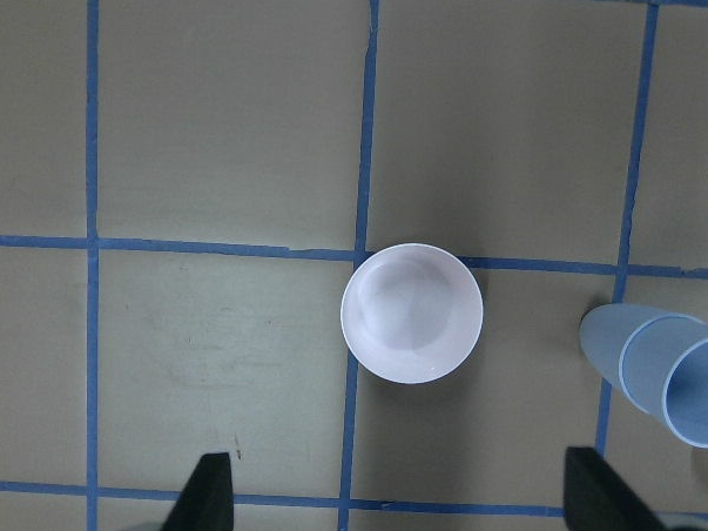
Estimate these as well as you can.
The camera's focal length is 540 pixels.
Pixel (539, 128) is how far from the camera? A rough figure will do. 482 mm.
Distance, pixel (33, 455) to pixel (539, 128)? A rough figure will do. 559 mm.
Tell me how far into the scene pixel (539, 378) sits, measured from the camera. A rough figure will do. 510 mm.
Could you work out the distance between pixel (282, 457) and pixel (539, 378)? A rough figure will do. 254 mm.
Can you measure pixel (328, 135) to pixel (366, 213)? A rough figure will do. 77 mm.
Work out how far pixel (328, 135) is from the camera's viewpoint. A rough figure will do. 481 mm.
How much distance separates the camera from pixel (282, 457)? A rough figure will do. 517 mm.
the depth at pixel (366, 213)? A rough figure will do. 490 mm.
